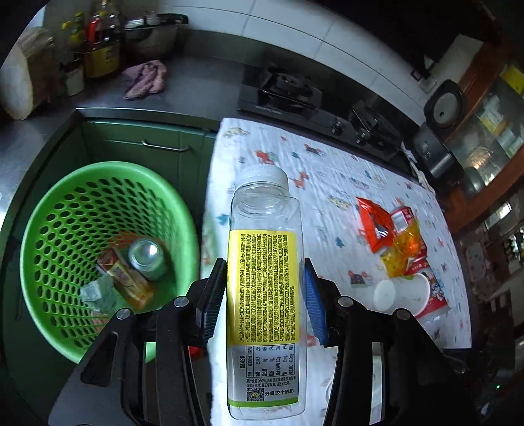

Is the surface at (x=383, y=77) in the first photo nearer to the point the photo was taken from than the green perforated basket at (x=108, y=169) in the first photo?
no
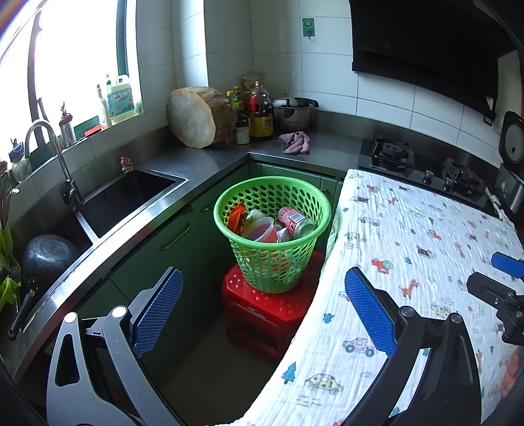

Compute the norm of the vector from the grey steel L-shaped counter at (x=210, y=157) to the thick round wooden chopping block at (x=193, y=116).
213 millimeters
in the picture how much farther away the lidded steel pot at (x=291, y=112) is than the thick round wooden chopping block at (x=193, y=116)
143 millimeters
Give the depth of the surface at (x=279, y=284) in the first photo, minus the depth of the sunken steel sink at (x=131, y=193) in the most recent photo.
-672 millimeters
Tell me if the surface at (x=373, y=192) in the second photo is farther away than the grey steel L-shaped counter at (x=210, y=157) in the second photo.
no
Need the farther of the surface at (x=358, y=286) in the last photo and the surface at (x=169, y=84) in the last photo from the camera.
the surface at (x=169, y=84) in the last photo
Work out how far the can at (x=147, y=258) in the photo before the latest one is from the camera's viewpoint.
299 millimeters
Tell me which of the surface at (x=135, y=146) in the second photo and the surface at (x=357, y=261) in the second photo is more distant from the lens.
the surface at (x=135, y=146) in the second photo
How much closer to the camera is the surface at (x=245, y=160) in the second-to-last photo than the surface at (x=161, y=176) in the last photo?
352 millimeters
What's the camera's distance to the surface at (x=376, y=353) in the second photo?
197 millimeters
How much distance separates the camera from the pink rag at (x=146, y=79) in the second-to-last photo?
374 millimeters
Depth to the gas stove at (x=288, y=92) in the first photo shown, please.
563 millimeters
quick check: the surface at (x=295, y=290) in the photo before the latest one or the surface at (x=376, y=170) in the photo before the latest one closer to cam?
the surface at (x=295, y=290) in the photo before the latest one
